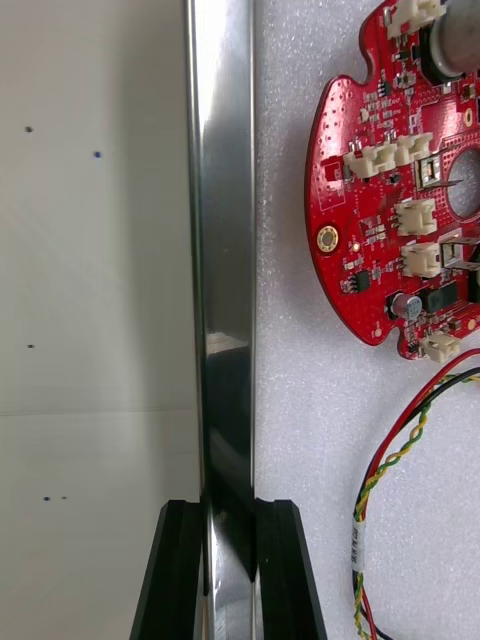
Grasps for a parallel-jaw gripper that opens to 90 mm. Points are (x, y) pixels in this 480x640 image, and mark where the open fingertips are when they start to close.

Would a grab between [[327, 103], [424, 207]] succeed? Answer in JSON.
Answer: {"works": false, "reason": "slips"}

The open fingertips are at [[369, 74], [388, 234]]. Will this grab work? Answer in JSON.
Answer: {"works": true}

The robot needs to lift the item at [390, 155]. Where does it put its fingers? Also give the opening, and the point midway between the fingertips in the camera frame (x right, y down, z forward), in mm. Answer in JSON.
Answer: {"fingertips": [[376, 117], [392, 195]], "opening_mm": 25, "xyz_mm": [49, -52, 125]}

